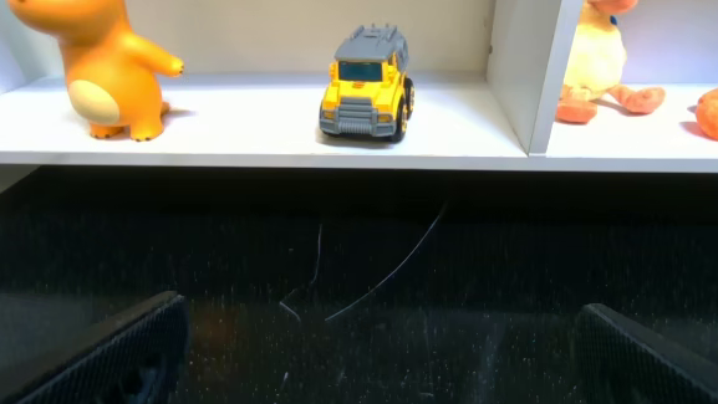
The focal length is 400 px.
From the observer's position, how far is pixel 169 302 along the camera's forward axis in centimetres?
9.3

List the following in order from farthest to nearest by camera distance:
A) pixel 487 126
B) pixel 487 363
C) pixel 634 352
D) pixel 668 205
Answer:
pixel 668 205
pixel 487 126
pixel 487 363
pixel 634 352

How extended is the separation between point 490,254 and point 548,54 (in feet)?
0.532

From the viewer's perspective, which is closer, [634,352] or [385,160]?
[634,352]

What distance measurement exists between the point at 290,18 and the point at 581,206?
358mm

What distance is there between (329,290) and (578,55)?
0.279 m

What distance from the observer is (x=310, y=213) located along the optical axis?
39.4 centimetres

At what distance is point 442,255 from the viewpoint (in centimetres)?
34.0

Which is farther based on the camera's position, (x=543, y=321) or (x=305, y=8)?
(x=305, y=8)

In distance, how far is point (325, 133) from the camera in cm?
30.5

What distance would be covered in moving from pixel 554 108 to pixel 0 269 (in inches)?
18.34

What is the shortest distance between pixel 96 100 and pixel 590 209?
435mm

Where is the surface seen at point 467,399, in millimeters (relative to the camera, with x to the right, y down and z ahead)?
(64, 116, 236)

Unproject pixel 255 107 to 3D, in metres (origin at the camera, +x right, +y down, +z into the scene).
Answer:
(-0.098, -0.090, 0.382)

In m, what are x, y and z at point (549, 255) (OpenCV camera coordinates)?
(0.160, 0.045, 0.335)

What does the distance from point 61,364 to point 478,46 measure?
454 mm

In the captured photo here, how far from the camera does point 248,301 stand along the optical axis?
304 millimetres

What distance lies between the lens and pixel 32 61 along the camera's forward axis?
48.0 cm

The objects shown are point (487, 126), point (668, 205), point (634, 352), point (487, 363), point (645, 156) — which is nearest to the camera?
point (634, 352)

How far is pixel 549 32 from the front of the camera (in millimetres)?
257

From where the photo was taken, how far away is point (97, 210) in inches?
16.26

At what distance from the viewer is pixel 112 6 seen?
280 millimetres

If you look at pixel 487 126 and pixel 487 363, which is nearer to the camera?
pixel 487 363
